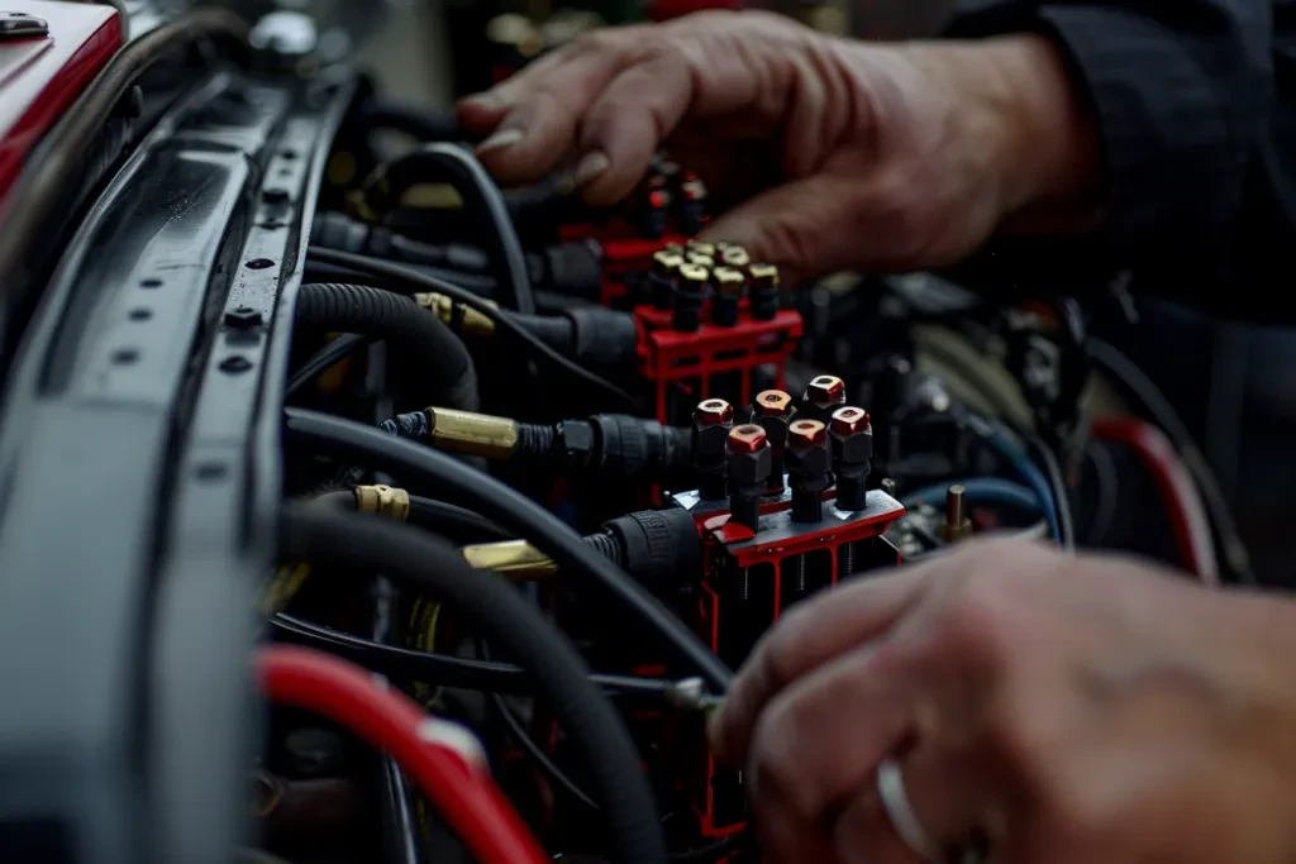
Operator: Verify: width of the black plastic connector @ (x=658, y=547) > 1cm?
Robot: yes
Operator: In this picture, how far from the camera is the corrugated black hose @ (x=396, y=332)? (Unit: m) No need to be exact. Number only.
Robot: 0.51
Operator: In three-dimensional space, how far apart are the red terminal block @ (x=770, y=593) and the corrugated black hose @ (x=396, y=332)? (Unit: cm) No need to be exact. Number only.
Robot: 13
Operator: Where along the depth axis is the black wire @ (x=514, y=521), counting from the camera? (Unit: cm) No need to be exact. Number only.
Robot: 44
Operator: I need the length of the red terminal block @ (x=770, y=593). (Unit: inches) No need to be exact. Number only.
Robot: 4
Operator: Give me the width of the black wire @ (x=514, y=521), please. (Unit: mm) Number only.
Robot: 9
